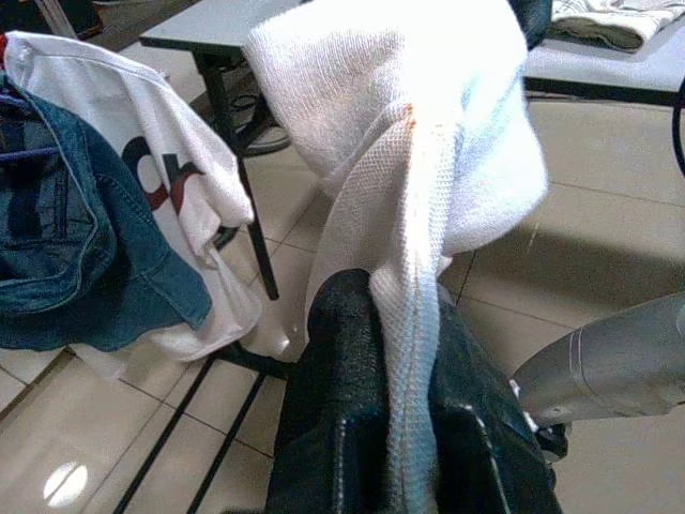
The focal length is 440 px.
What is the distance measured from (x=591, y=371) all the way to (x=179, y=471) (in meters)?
0.81

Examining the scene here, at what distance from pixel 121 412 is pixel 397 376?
3.646 feet

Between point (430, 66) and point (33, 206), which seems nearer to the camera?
point (430, 66)

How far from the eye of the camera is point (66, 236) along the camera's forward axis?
51.8 cm

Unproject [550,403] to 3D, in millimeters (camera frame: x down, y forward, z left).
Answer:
(162, 478, -226)

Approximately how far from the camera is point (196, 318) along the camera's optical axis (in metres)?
0.65

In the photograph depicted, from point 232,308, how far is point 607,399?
572mm

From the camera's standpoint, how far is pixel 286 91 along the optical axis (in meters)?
0.12

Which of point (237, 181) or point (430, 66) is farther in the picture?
point (237, 181)

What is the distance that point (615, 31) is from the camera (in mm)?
505

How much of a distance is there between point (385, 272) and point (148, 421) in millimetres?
1064

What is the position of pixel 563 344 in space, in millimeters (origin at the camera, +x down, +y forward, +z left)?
(93, 464, -233)

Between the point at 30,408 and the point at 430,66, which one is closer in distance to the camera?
the point at 430,66

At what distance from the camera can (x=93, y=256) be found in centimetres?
45.9

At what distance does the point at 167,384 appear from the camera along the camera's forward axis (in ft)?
3.32

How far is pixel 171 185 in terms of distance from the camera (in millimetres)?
551

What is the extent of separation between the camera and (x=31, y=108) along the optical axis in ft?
1.36

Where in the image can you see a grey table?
[213,21]
